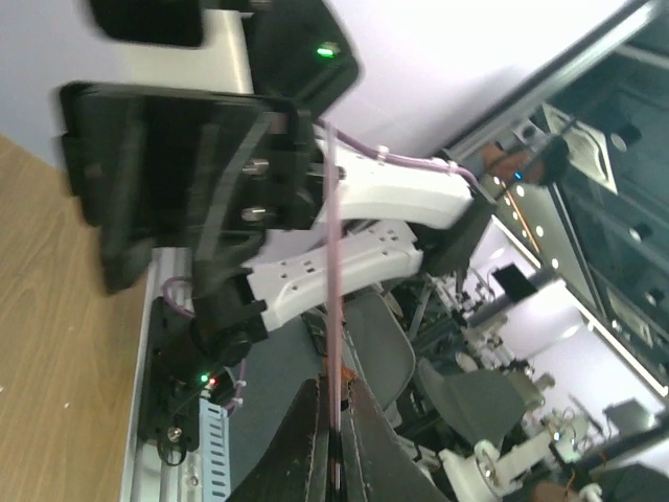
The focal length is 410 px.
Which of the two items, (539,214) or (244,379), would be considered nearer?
(244,379)

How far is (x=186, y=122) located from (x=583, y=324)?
13.696ft

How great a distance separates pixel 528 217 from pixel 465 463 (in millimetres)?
4266

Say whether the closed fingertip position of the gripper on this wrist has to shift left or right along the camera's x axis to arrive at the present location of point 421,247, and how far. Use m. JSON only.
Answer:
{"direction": "right", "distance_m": 0.099}

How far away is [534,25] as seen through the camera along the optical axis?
0.659 meters

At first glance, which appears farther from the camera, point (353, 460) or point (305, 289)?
point (305, 289)

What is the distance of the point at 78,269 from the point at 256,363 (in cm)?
29.4

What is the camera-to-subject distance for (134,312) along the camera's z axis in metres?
0.505

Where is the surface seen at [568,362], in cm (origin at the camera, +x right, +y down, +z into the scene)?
(203.6, 92.5, 351.9)

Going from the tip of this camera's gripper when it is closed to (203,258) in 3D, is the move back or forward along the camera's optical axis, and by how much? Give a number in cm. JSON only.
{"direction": "forward", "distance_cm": 1.8}

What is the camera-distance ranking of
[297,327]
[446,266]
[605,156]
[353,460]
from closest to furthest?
1. [353,460]
2. [446,266]
3. [297,327]
4. [605,156]

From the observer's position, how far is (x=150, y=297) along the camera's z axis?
54.4 cm

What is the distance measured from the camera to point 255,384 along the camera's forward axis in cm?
61.9

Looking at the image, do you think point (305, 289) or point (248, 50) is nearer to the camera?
point (248, 50)

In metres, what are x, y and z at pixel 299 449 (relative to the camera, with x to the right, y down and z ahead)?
(-0.005, 0.029, 0.062)

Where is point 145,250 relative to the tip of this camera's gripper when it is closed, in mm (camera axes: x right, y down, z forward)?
(-73, -36, 63)

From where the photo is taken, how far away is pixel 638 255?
4.370 meters

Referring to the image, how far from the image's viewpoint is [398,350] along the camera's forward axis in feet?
3.436

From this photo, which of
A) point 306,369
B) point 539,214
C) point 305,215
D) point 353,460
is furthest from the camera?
point 539,214

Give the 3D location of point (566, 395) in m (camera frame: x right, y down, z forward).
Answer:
(1.937, 1.167, 3.376)

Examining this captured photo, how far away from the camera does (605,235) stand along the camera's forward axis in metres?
4.609

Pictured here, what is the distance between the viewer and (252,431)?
54.6 centimetres

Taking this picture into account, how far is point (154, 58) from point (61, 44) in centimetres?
46.3

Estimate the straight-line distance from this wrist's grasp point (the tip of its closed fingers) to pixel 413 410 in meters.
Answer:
1.657

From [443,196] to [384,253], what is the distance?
0.305 feet

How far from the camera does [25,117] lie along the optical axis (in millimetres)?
533

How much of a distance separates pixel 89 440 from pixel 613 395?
3922 millimetres
